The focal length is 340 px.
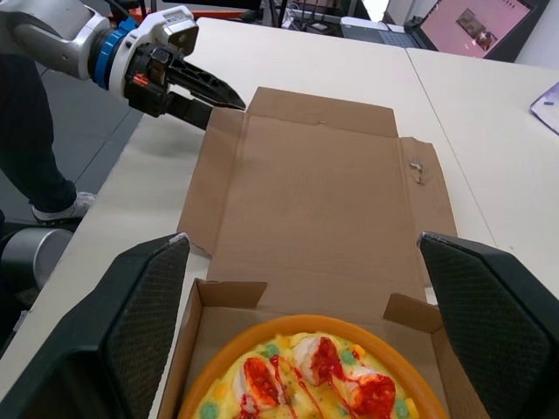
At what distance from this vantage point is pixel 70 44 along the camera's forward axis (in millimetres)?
295

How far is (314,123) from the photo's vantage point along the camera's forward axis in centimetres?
42.0

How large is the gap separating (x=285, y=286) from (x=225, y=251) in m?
0.058

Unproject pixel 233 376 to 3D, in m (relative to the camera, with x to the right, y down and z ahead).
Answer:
(-0.029, 0.106, 0.217)

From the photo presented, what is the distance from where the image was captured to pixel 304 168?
0.368 metres

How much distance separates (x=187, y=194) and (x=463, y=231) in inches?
10.60

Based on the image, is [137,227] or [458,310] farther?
[137,227]

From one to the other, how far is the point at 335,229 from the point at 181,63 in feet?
0.683

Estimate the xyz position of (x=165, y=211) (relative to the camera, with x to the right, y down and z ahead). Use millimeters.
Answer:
(-104, 1, 313)

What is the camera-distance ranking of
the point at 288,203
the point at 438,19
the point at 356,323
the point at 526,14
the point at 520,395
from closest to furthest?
the point at 520,395
the point at 356,323
the point at 288,203
the point at 526,14
the point at 438,19

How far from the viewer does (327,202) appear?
1.125ft

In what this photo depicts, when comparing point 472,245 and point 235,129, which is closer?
point 472,245

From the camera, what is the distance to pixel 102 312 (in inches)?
2.38

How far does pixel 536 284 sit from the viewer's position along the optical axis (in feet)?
0.218

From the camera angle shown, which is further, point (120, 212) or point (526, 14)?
point (526, 14)

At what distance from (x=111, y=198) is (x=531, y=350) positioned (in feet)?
1.086

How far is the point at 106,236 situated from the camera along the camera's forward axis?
294mm

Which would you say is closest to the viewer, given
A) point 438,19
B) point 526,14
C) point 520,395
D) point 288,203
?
point 520,395

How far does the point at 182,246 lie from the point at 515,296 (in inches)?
3.09

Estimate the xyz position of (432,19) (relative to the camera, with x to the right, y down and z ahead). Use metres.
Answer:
(0.436, -0.543, 0.960)

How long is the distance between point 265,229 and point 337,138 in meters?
0.164

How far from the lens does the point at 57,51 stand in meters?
0.298

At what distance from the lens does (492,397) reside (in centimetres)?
7.0
